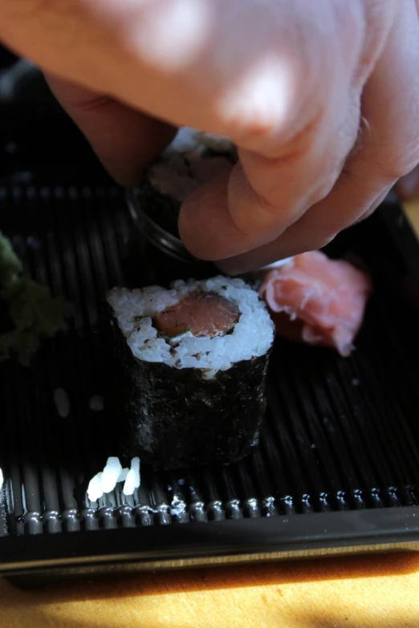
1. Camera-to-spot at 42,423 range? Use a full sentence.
From the viewpoint of this photo, the spot at 42,423 is 19.5 centimeters away.
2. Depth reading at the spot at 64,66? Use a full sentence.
Relative to the camera, the spot at 64,66 sits at a depth of 14.0 centimeters.
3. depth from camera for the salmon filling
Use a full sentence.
Looking through the camera, the salmon filling is about 19.2 centimeters away.
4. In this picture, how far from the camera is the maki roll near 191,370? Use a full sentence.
The distance from the camera to the maki roll near 191,370 comes out to 18.2 centimeters.
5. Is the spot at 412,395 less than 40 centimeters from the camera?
Yep.
